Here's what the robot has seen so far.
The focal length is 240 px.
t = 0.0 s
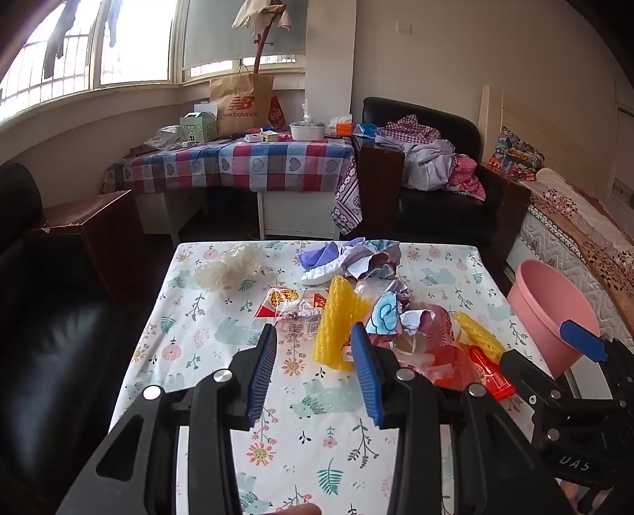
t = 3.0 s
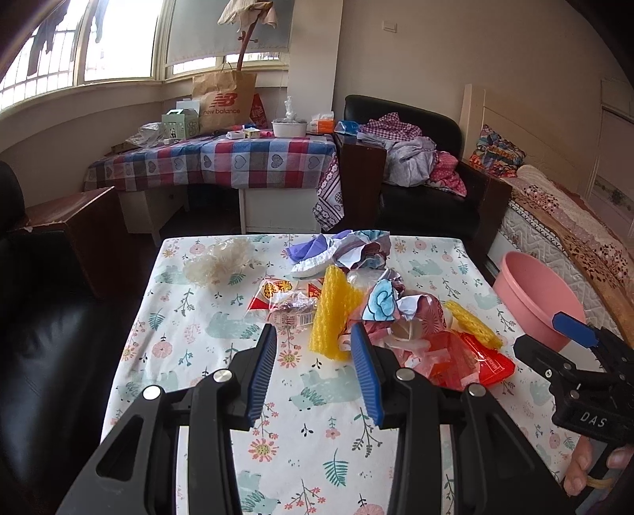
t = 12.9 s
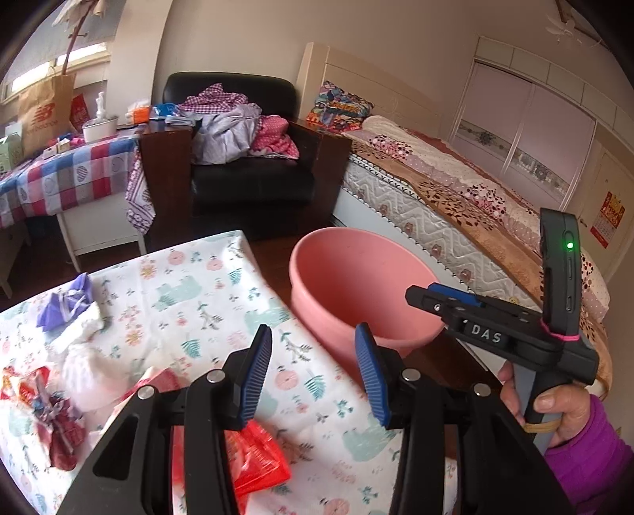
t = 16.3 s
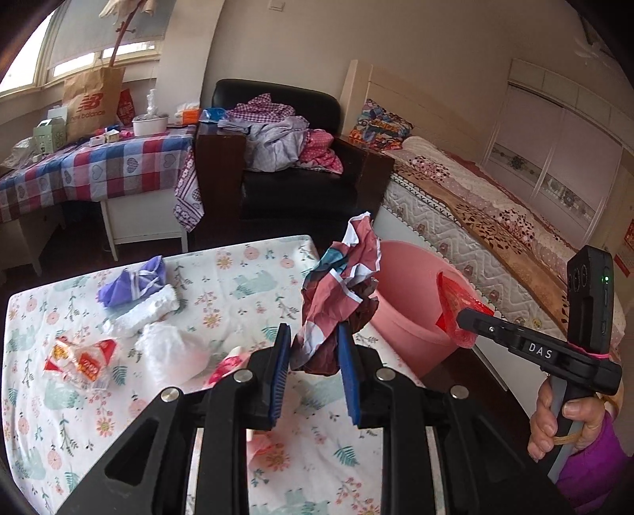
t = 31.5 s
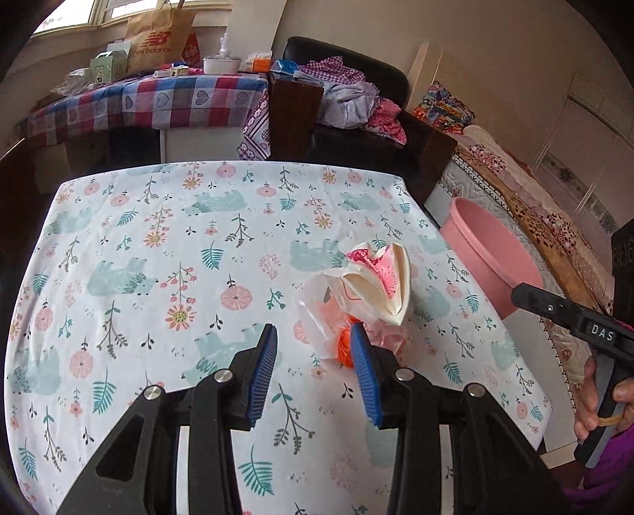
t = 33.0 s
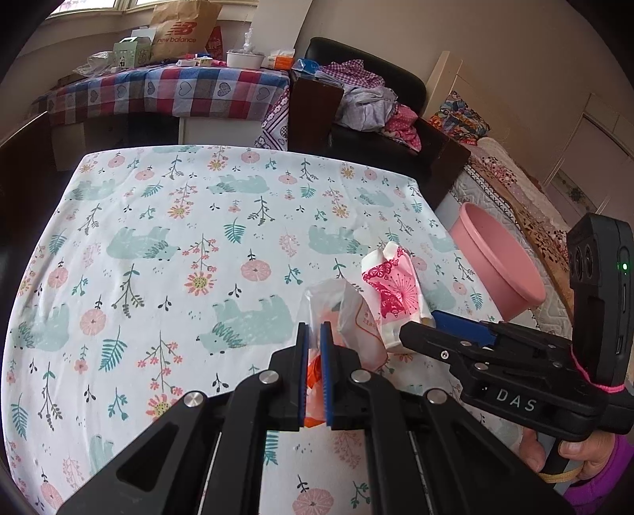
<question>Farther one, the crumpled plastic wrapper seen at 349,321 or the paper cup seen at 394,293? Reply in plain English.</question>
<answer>Between the crumpled plastic wrapper seen at 349,321 and the paper cup seen at 394,293, the greater distance from the camera belongs to the paper cup.</answer>
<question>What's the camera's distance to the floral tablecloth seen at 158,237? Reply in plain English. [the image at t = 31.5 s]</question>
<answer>The range from the camera to the floral tablecloth seen at 158,237 is 18.5 cm.</answer>
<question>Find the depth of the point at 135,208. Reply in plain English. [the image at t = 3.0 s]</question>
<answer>The point at 135,208 appears at a camera distance of 97.9 cm.</answer>
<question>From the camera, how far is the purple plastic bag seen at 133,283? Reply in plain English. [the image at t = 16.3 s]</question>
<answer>In camera coordinates, the purple plastic bag seen at 133,283 has a depth of 22.8 cm.</answer>
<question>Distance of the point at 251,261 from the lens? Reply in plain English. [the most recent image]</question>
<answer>The camera sees the point at 251,261 at a depth of 18.9 cm.</answer>
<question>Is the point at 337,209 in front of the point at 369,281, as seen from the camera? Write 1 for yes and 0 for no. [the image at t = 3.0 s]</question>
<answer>0</answer>
